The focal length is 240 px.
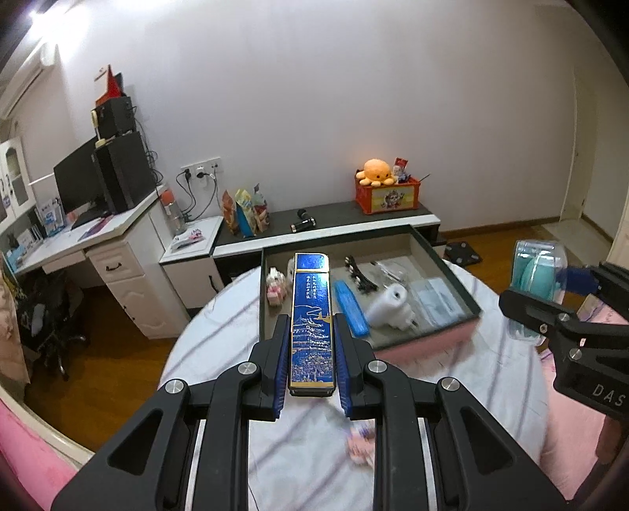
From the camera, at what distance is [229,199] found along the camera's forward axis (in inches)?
45.32

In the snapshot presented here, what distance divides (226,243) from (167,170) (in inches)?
23.44

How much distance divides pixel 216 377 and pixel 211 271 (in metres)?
0.935

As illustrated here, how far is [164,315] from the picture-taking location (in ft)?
3.574

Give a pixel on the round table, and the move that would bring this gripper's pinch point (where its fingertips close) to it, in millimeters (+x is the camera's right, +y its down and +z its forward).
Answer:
(488, 380), offset (229, 120, 86)

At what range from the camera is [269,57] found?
0.899 meters

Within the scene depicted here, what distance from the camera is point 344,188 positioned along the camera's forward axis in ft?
4.516

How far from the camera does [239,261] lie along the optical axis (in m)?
1.151

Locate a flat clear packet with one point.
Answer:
[436, 301]

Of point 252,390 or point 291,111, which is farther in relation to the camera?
point 291,111

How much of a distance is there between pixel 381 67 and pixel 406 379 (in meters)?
1.454

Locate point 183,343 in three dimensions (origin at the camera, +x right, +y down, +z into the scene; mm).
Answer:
(-197, 133, 329)

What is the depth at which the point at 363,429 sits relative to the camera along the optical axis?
19.6 centimetres

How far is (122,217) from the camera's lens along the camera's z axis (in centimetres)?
85.6

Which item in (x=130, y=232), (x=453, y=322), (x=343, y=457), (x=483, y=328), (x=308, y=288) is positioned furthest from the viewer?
(x=130, y=232)

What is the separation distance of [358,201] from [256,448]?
52.66 inches

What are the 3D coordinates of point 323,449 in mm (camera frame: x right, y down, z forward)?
(16, 200, 196)

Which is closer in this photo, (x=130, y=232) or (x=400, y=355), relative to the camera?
(x=400, y=355)

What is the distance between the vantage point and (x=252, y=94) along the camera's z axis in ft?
3.308

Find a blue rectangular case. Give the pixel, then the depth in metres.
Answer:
(351, 311), 0.335 metres

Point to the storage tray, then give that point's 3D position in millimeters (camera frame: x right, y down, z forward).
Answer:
(429, 346), at (146, 107, 255)
